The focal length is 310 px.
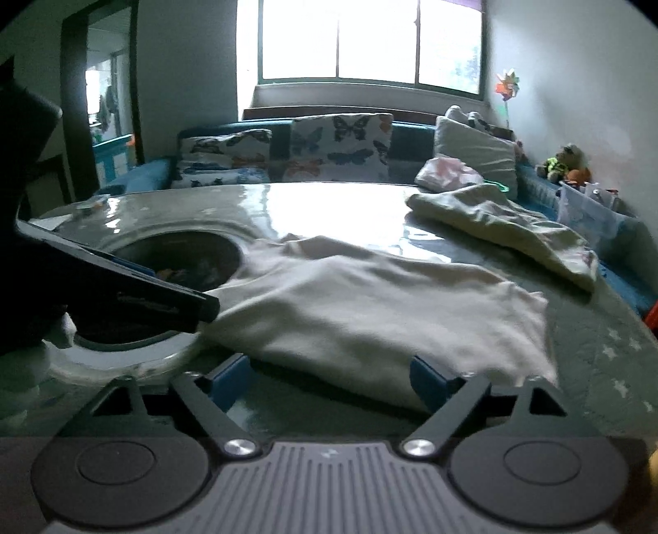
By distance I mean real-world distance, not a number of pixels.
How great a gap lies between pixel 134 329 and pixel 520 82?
2669 millimetres

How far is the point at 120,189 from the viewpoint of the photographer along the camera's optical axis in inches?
47.23

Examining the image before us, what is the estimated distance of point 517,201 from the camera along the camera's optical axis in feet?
5.092

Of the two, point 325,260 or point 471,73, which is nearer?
point 325,260

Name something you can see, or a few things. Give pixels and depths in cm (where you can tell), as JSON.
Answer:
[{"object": "cream garment", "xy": [383, 304], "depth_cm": 22.7}, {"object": "quilted table", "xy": [596, 349]}]

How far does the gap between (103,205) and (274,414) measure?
2.127 ft

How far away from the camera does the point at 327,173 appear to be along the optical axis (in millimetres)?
1679

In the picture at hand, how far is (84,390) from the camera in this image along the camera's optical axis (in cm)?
16.2

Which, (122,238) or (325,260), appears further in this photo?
(122,238)

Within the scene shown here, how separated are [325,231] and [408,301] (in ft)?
0.615

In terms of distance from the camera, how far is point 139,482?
0.038 meters

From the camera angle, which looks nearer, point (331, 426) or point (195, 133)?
point (331, 426)

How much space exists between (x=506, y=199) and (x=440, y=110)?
7.619ft

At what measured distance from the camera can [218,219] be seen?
1.418 ft

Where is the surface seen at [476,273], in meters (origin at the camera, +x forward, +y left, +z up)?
(0.254, -0.134, 0.011)

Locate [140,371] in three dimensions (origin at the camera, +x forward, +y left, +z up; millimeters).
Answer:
(187, 139, -64)

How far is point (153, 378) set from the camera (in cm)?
18.3

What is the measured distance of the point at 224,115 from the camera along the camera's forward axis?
1.743 meters
